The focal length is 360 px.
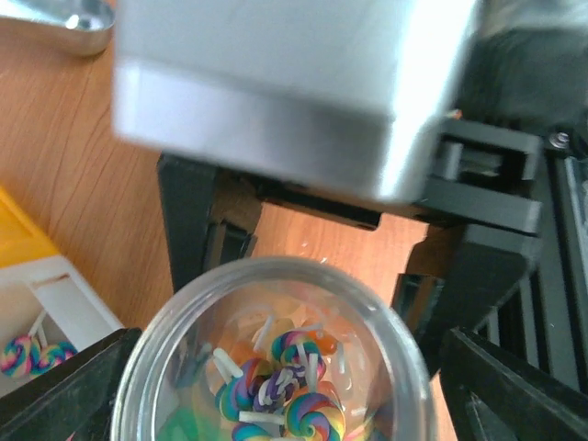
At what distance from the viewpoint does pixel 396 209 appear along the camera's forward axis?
0.108 meters

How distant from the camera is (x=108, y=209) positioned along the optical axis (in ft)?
0.873

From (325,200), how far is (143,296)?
0.548 ft

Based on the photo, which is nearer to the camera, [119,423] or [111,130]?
[119,423]

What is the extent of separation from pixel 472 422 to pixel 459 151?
67mm

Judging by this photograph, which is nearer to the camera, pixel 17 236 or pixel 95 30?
pixel 17 236

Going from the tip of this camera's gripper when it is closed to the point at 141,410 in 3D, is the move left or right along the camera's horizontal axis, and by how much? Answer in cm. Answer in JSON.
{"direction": "left", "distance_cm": 3.4}

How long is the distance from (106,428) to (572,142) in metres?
0.407

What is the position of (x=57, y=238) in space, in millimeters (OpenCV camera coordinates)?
(-167, 11, 254)

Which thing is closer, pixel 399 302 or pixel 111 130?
pixel 399 302

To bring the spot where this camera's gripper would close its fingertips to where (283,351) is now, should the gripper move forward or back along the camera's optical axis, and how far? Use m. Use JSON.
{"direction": "forward", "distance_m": 0.033}

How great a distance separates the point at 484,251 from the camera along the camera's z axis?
0.092 metres

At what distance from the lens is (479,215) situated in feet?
0.307

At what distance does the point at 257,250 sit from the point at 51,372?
0.202 metres

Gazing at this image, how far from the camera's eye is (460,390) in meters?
0.083

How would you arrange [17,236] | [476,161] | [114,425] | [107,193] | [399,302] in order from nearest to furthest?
[114,425], [476,161], [399,302], [17,236], [107,193]

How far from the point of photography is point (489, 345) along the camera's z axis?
3.09 inches

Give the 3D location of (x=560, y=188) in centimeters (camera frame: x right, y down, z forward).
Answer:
(24.1, -3.0, 31.7)

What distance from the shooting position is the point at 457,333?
0.086 metres

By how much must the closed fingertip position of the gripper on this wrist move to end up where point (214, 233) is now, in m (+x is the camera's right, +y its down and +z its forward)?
(-0.024, -0.031, 0.017)

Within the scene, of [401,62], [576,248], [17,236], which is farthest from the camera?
[576,248]

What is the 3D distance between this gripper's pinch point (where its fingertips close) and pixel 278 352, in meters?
0.036

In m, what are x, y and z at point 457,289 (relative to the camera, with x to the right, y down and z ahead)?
(0.045, 0.018, 0.097)

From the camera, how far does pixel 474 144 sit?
9.8cm

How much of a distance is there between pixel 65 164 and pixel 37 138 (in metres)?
0.034

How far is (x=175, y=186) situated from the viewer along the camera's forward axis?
4.15 inches

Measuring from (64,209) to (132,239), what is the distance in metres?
0.056
